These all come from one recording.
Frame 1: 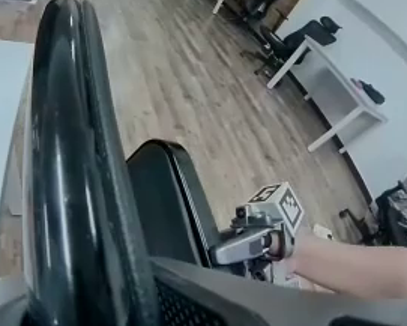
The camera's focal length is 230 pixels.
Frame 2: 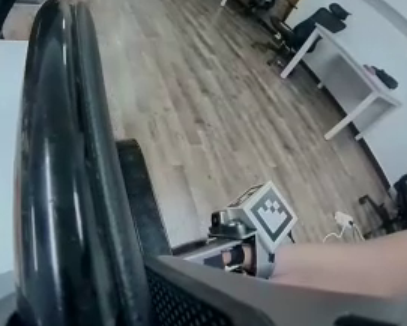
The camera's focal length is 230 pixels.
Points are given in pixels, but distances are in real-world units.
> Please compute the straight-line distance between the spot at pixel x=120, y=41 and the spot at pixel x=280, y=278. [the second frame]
Approximately 206 cm.
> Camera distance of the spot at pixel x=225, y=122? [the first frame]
Approximately 196 cm.
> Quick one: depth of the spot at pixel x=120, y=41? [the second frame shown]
Approximately 175 cm.
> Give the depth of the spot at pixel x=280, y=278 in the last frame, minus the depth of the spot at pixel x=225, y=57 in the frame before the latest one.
-248 cm.
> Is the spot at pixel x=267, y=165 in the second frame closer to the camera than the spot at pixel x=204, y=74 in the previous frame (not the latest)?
Yes.
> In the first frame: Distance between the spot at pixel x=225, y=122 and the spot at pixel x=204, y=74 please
Approximately 63 cm.
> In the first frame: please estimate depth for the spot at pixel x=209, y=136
Approximately 174 cm.
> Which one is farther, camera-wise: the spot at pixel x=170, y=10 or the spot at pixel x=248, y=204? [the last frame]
The spot at pixel x=170, y=10.
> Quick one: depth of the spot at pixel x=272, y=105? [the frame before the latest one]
Approximately 266 cm.
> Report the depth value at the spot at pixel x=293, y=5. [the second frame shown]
Approximately 279 cm.
